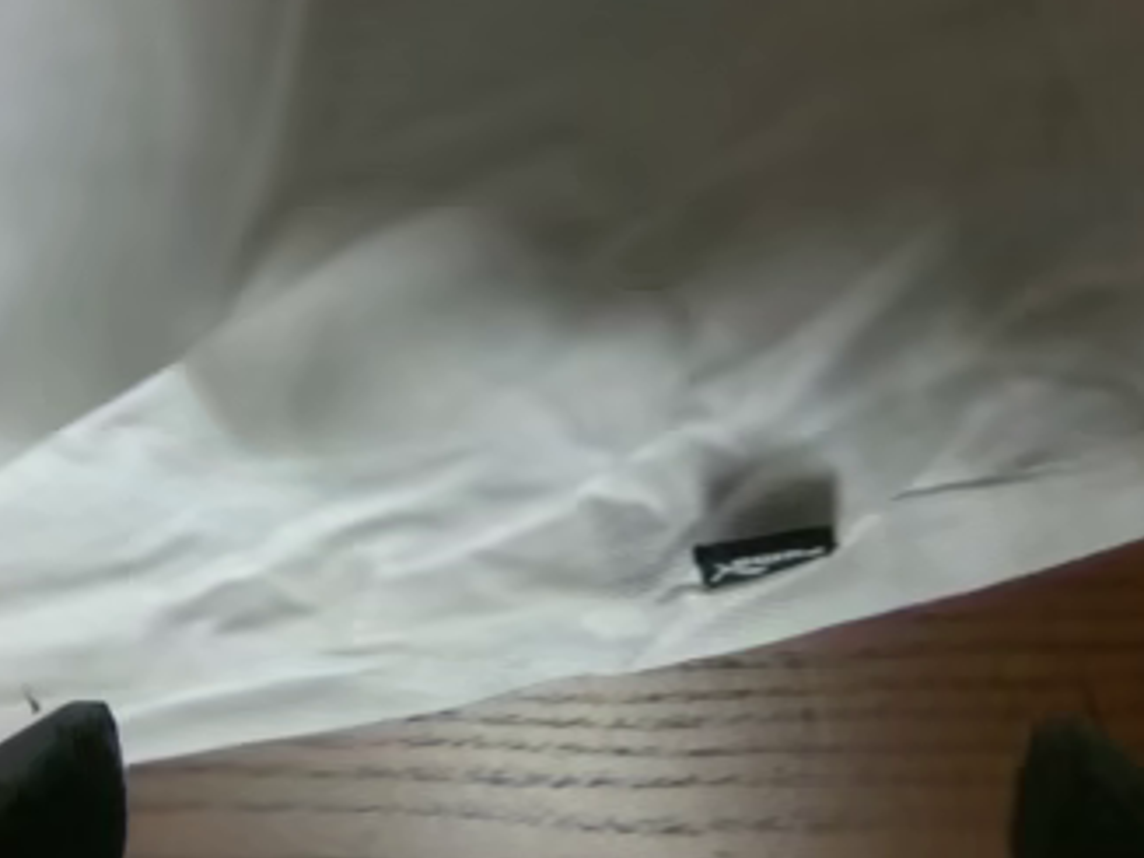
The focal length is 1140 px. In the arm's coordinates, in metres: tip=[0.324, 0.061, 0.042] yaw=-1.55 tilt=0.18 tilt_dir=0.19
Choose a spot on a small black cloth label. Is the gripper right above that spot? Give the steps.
Small black cloth label: at (736, 562)
Where the gripper would land: (581, 544)
Gap right in the image ≈ 0.021 m
Gap up in the image ≈ -0.002 m
Image right, in the arm's axes = (cos(yaw), sin(yaw)) = (cos(-1.55), sin(-1.55)) = (0.021, -1.000)
Image up, in the arm's axes = (-sin(yaw), cos(yaw)) = (1.000, 0.021)
Move = gap right × image right + gap up × image up = 0.021 × (0.021, -1.000) + (-0.002) × (1.000, 0.021) = (-0.002, -0.021) m
New position = tip + move = (0.324, 0.061) + (-0.002, -0.021) = (0.322, 0.040) m
Distance to move = √((-0.002)² + (-0.021)²) = 0.021 m
Lined up (within 0.02 m)? 0.021 ≥ 0.02, so no
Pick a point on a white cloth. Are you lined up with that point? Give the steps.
White cloth: at (253, 201)
Where the gripper would land: (581, 544)
Gap right in the image ≈ -0.039 m
Gap up in the image ≈ 0.044 m
Image right, in the arm's axes = (cos(yaw), sin(yaw)) = (cos(-1.55), sin(-1.55)) = (0.021, -1.000)
Image up, in the arm's axes = (-sin(yaw), cos(yaw)) = (1.000, 0.021)
Move = gap right × image right + gap up × image up = -0.039 × (0.021, -1.000) + 0.044 × (1.000, 0.021) = (0.043, 0.040) m
New position = tip + move = (0.324, 0.061) + (0.043, 0.040) = (0.367, 0.101) m
Distance to move = √(0.043² + 0.040²) = 0.059 m
Lined up (within 0.02 m)? 0.059 ≥ 0.02, so no
